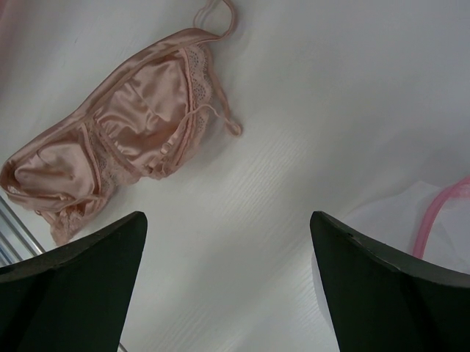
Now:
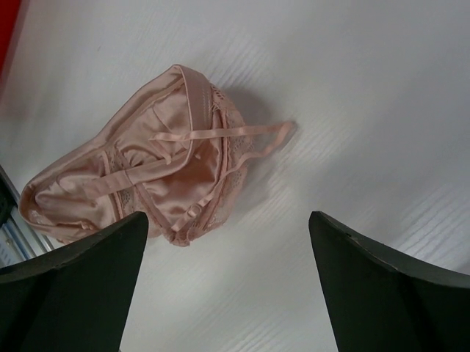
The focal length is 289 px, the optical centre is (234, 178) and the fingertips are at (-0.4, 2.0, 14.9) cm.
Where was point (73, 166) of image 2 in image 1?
[54, 139]
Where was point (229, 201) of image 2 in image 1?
[195, 143]
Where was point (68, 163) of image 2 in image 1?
[49, 136]
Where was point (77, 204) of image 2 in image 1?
[56, 177]
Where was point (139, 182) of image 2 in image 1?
[115, 146]
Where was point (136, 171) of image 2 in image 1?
[112, 138]
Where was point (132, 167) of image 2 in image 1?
[109, 135]
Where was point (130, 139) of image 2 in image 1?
[108, 110]
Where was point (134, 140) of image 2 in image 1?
[111, 111]
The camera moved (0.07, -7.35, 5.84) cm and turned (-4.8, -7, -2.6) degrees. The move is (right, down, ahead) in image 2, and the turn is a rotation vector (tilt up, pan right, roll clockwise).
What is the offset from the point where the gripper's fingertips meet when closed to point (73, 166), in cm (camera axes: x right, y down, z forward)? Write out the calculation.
In image 1: (54, 139)
Lens distortion: small
Corrected for the turn = (54, 139) rotated by (4.8, 7, 2.6) degrees = (100, 110)
Disparity in y = 110 − 166 = -56 px
Pixels from centre = 110 − 178 = -68 px
Depth = (focal length × move down − pixels from centre × move ahead) / disparity = (289 × (-7.35) − (-68) × 5.84) / (-56) = (-2124.15 − (-397.12)) / (-56) = -1727.03 / (-56) = 30.8 cm
Right of the camera ≈ -17.4 cm
Down from the camera ≈ -1.3 cm
From the fingertips = (right, down, depth) − fingertips = (-17.4, -1.3, 30.8) − (-0.4, 2.0, 14.9) = (-17.0, -3.3, 15.9) cm
Between the fingers? no
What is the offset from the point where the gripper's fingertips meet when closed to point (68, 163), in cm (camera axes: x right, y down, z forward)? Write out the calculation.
In image 1: (49, 136)
Lens distortion: small
Corrected for the turn = (49, 136) rotated by (4.8, 7, 2.6) degrees = (95, 107)
Disparity in y = 107 − 163 = -56 px
Pixels from centre = 107 − 178 = -71 px
Depth = (focal length × move down − pixels from centre × move ahead) / disparity = (289 × (-7.35) − (-71) × 5.84) / (-56) = (-2124.15 − (-414.64)) / (-56) = -1709.51 / (-56) = 30.5 cm
Right of the camera ≈ -17.8 cm
Down from the camera ≈ -1.6 cm
From the fingertips = (right, down, depth) − fingertips = (-17.8, -1.6, 30.5) − (-0.4, 2.0, 14.9) = (-17.4, -3.6, 15.6) cm
Between the fingers? no
